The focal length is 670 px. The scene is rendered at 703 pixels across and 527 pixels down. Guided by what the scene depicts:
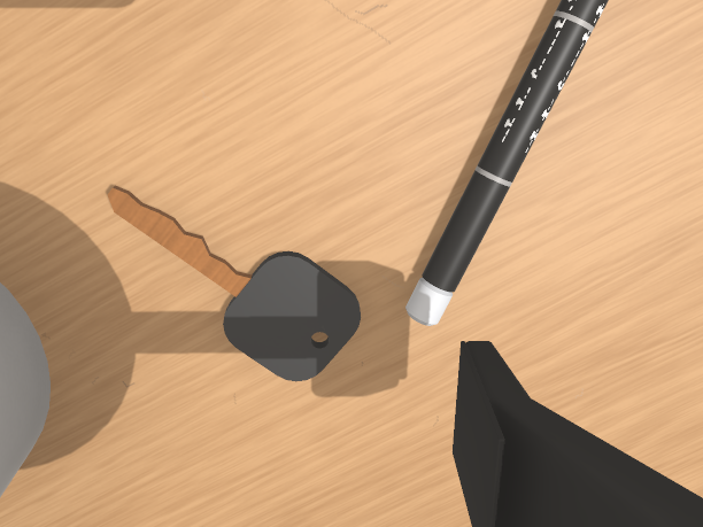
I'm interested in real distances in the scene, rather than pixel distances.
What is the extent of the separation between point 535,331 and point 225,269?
7.1cm

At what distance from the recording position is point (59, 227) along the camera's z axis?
139mm

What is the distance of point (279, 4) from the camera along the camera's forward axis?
0.127 meters

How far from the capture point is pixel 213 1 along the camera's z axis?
0.414 ft

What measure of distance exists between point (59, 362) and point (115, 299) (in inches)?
0.81

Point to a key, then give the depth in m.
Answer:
(263, 297), 0.143 m

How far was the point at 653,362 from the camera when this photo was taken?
0.518 ft

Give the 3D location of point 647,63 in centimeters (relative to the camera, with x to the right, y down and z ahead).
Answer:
(5.9, -4.0, 13.5)

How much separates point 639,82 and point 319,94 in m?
0.065

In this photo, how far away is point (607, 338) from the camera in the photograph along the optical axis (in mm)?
155

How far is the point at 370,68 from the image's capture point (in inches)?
5.19

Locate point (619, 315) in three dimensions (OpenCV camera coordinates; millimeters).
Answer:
(61, 12, 153)

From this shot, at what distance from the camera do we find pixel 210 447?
0.521ft

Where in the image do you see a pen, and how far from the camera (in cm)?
(507, 150), 13.1 cm

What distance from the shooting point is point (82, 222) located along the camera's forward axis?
13.9 cm

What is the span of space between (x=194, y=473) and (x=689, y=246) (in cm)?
12.6
